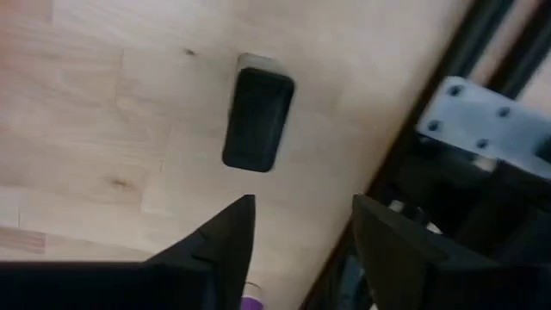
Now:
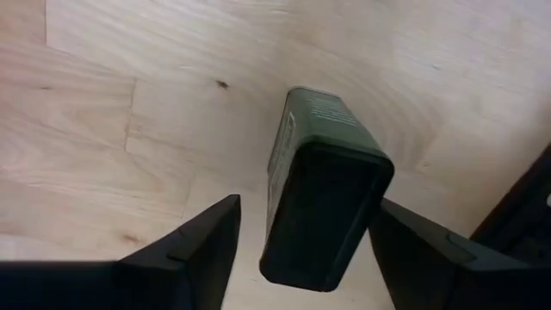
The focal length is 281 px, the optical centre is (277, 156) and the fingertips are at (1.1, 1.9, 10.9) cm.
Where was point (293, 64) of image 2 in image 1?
[242, 36]
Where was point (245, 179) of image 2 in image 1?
[210, 127]
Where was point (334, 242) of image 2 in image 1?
[264, 134]
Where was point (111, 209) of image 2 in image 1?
[103, 158]
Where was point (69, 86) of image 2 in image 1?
[69, 55]
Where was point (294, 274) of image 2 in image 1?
[242, 159]
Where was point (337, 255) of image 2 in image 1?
[267, 144]
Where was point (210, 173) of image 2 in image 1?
[183, 123]
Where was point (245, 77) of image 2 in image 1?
[208, 46]
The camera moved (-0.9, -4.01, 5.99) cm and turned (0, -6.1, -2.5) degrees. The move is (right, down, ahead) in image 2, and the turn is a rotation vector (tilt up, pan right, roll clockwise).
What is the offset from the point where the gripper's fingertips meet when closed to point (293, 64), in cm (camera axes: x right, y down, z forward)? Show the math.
Same point in image 1: (242, 36)
Lens distortion: small
Without the rotation = (242, 36) rotated by (0, 6.1, 2.5) degrees = (277, 36)
Disparity in y = 36 − 64 = -28 px
Pixels from centre = 36 − 156 = -120 px
Depth = (focal length × move down − pixels from centre × move ahead) ÷ disparity = (281 × (-4.01) − (-120) × 5.99) ÷ (-28) = (-1126.81 − (-718.8)) ÷ (-28) = -408.01 ÷ (-28) = 14.6 cm
Right of the camera = (x − centre x) × depth ÷ focal length = (293 − 277) × 14.6 ÷ 281 = 0.8 cm
Down from the camera = (y − centre y) × depth ÷ focal length = (64 − 156) × 14.6 ÷ 281 = -4.8 cm
Offset = (right, down, depth) − fingertips = (0.8, -4.8, 14.6) − (1.1, 1.9, 10.9) = (-0.3, -6.7, 3.7) cm
Would the fingertips close on that exact spot? no
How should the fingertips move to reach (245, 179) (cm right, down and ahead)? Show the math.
Same point in image 1: (210, 127)
Lens distortion: small
Without the rotation = (210, 127) rotated by (0, 6.1, 2.5) degrees = (242, 125)
Disparity in y = 125 − 179 = -54 px
Pixels from centre = 125 − 156 = -31 px
Depth = (focal length × move down − pixels from centre × move ahead) ÷ disparity = (281 × (-4.01) − (-31) × 5.99) ÷ (-54) = (-1126.81 − (-185.69)) ÷ (-54) = -941.12 ÷ (-54) = 17.4 cm
Right of the camera = (x − centre x) × depth ÷ focal length = (245 − 277) × 17.4 ÷ 281 = -2.0 cm
Down from the camera = (y − centre y) × depth ÷ focal length = (179 − 156) × 17.4 ÷ 281 = 1.4 cm
Offset = (right, down, depth) − fingertips = (-2.0, 1.4, 17.4) − (1.1, 1.9, 10.9) = (-3.1, -0.5, 6.5) cm
Would the fingertips close on that exact spot? no
